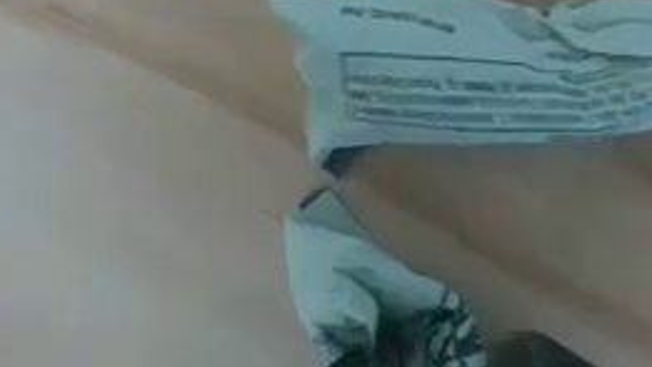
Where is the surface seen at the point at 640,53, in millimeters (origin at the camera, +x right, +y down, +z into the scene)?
(34, -14, 86)

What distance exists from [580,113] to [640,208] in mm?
22

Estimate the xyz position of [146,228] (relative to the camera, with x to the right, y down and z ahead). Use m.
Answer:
(-0.023, 0.006, 0.105)

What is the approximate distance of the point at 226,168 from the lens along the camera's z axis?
0.103m

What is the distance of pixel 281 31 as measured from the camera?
9.8cm

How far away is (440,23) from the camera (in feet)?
0.282

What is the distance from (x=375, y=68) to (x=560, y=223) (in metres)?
0.034

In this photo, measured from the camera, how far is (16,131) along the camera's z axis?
103 mm

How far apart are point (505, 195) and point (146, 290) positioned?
0.048m

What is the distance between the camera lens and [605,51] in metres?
0.086

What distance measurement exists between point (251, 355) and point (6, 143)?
0.135 ft

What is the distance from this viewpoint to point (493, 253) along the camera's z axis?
10.3 cm

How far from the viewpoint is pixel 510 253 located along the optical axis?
4.06 inches

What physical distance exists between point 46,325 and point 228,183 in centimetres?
3.2

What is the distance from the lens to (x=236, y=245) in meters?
0.105

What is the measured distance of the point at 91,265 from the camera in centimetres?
10.6

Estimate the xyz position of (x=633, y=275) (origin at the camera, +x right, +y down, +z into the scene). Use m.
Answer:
(0.040, 0.012, 0.103)
